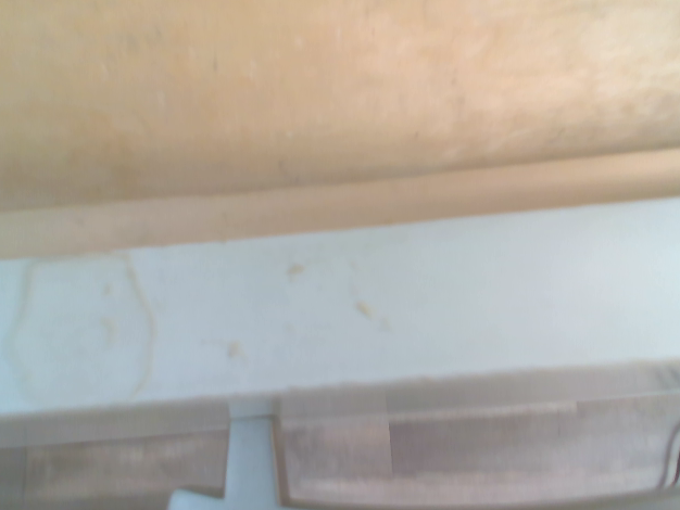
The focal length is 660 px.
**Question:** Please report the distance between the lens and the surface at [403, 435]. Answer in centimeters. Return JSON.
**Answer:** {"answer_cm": 88.0}

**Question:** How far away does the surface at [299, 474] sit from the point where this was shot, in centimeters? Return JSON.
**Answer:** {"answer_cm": 87.6}

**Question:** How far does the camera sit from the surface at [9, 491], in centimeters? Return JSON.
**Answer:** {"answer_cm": 89.4}

